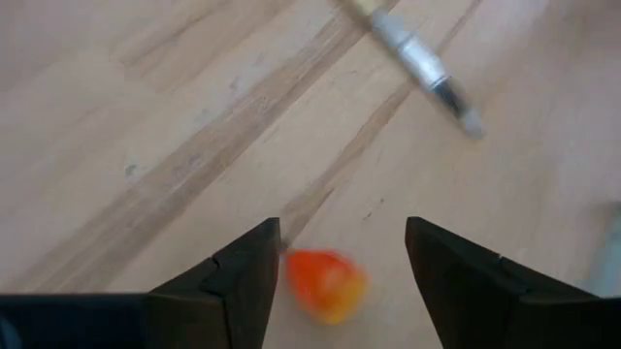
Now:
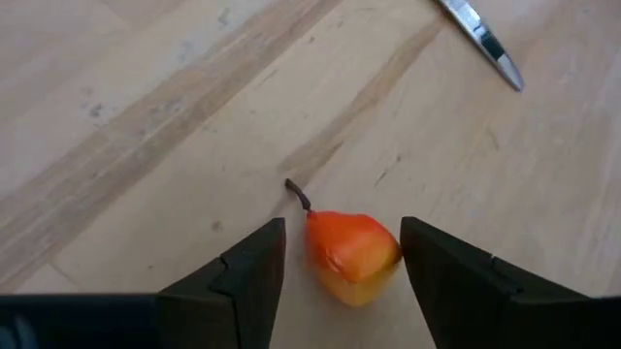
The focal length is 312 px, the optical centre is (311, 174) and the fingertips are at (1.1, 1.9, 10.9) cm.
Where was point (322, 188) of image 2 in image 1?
[318, 228]
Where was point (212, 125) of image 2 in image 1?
[228, 176]
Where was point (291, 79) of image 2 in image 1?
[291, 135]
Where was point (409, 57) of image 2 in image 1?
[388, 113]
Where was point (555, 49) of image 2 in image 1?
[509, 100]
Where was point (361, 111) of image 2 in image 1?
[349, 160]
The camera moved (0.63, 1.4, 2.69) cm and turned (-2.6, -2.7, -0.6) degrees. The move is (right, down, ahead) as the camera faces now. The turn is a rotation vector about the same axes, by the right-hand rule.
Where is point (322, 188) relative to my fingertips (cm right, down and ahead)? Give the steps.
In image 1: (318, 228)
Lens distortion: small
Corrected for the turn = (318, 228) rotated by (2.6, 2.7, 0.6) degrees = (332, 214)
Parallax in y = 214 - 188 = 26 px
Pixels from centre = 214 - 174 = 40 px
Depth = (focal length * move down - pixels from centre * move ahead) / parallax = (312 * 1.4 - 40 * 2.69) / 26 = (436.8 - 107.6) / 26 = 329.2 / 26 = 12.7 cm
Right of the camera = (x - centre x) * depth / focal length = (322 - 311) * 12.7 / 312 = 0.4 cm
Down from the camera = (y - centre y) * depth / focal length = (188 - 174) * 12.7 / 312 = 0.6 cm
Offset = (right, down, depth) - fingertips = (0.4, 0.6, 12.7) - (1.1, 1.9, 10.9) = (-0.7, -1.3, 1.8) cm
Between the fingers? no
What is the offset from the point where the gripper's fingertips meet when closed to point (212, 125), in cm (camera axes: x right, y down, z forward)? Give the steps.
In image 1: (228, 176)
Lens distortion: small
Corrected for the turn = (228, 176) rotated by (2.6, 2.7, 0.6) degrees = (244, 161)
Parallax in y = 161 - 125 = 36 px
Pixels from centre = 161 - 174 = -13 px
Depth = (focal length * move down - pixels from centre * move ahead) / parallax = (312 * 1.4 - (-13) * 2.69) / 36 = (436.8 - (-34.97)) / 36 = 471.77 / 36 = 13.1 cm
Right of the camera = (x - centre x) * depth / focal length = (212 - 311) * 13.1 / 312 = -4.2 cm
Down from the camera = (y - centre y) * depth / focal length = (125 - 174) * 13.1 / 312 = -2.1 cm
Offset = (right, down, depth) - fingertips = (-4.2, -2.1, 13.1) - (1.1, 1.9, 10.9) = (-5.3, -4.0, 2.2) cm
Between the fingers? no
